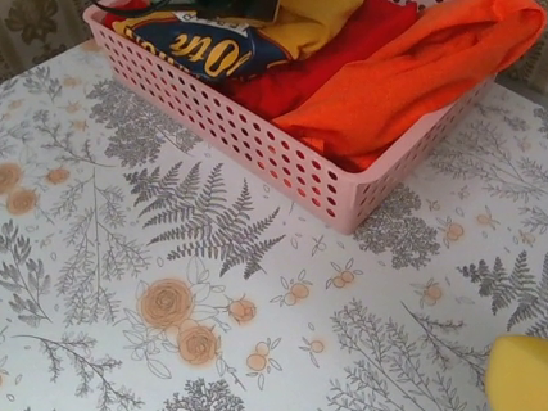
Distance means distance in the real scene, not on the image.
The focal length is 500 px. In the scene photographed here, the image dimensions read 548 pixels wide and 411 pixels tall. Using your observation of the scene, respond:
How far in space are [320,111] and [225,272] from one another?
141 millimetres

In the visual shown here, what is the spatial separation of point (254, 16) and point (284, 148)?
0.322 feet

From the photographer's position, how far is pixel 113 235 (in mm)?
409

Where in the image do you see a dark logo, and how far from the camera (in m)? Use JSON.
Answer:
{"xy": [196, 49], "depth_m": 0.405}

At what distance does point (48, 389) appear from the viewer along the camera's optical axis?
335 millimetres

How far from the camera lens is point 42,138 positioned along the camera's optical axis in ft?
1.578

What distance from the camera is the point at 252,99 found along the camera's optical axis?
0.429m

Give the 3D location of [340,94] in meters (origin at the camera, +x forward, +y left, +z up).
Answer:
(0.367, -0.048, 0.081)

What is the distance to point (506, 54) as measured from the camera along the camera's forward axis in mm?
362

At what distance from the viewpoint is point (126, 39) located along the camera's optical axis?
43.7 centimetres

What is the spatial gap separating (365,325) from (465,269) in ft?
0.292

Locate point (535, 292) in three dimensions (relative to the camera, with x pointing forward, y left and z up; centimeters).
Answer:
(37.1, -18.3, -6.0)

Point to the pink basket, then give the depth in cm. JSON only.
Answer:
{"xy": [240, 140], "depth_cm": 41.4}

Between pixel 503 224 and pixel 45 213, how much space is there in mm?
378

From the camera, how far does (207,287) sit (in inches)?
14.95

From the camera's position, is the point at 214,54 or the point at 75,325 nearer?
the point at 75,325

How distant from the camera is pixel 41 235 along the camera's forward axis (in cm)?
41.1

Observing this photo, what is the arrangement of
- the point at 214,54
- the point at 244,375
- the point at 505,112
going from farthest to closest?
the point at 505,112
the point at 214,54
the point at 244,375

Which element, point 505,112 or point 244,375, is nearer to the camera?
point 244,375
